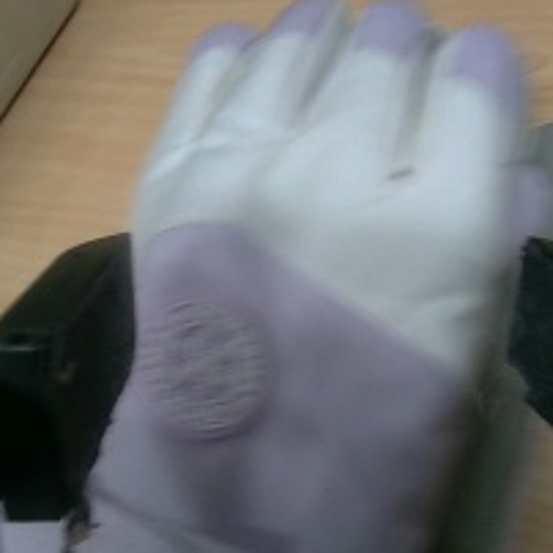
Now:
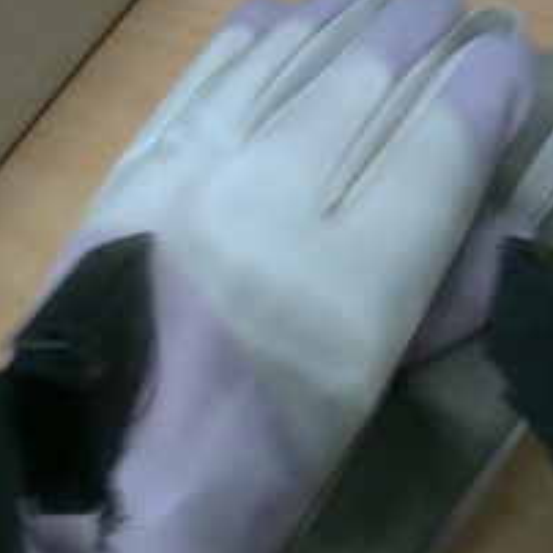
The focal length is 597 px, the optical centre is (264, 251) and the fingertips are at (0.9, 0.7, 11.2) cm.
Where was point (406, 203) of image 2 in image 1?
[464, 159]
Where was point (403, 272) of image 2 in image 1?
[479, 213]
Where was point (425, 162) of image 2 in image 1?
[469, 126]
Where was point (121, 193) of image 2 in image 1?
[180, 193]
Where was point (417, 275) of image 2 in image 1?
[489, 214]
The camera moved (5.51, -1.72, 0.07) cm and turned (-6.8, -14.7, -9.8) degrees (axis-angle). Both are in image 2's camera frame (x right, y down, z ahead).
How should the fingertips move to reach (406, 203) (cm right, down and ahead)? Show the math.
Match in image 1: (464, 159)
Lens distortion: small
Without the rotation = (464, 159) rotated by (6.8, 14.7, 9.8) degrees = (685, 123)
Disparity in x = 685 - 406 = 279 px
Pixels from centre = 685 - 264 = 421 px
Depth = (focal length * move right - pixels from centre * move ahead) / disparity = (597 * 5.51 - 421 * 0.07) / 279 = (3289.47 - 29.47) / 279 = 3260 / 279 = 11.7 cm
Right of the camera = (x - centre x) * depth / focal length = (406 - 264) * 11.7 / 597 = 2.8 cm
Down from the camera = (y - centre y) * depth / focal length = (203 - 251) * 11.7 / 597 = -0.9 cm
Offset = (right, down, depth) - fingertips = (2.8, -0.9, 11.7) - (0.9, 0.7, 11.2) = (1.9, -1.6, 0.5) cm
Between the fingers? maybe
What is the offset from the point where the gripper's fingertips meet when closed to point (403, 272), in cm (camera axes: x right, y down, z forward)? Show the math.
Match in image 1: (479, 213)
Lens distortion: small
Without the rotation = (479, 213) rotated by (6.8, 14.7, 9.8) degrees = (689, 188)
Disparity in x = 689 - 403 = 286 px
Pixels from centre = 689 - 264 = 425 px
Depth = (focal length * move right - pixels from centre * move ahead) / disparity = (597 * 5.51 - 425 * 0.07) / 286 = (3289.47 - 29.75) / 286 = 3259.72 / 286 = 11.4 cm
Right of the camera = (x - centre x) * depth / focal length = (403 - 264) * 11.4 / 597 = 2.7 cm
Down from the camera = (y - centre y) * depth / focal length = (272 - 251) * 11.4 / 597 = 0.4 cm
Offset = (right, down, depth) - fingertips = (2.7, 0.4, 11.4) - (0.9, 0.7, 11.2) = (1.8, -0.3, 0.2) cm
Between the fingers? yes
